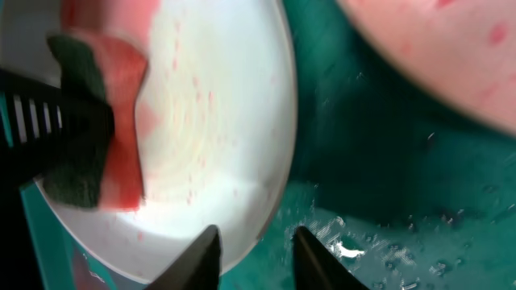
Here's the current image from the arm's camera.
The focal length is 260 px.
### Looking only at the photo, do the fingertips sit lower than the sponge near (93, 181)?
yes

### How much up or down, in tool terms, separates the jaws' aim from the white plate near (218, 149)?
up: 0.6in

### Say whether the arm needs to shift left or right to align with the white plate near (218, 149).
left

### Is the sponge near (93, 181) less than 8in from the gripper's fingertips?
yes

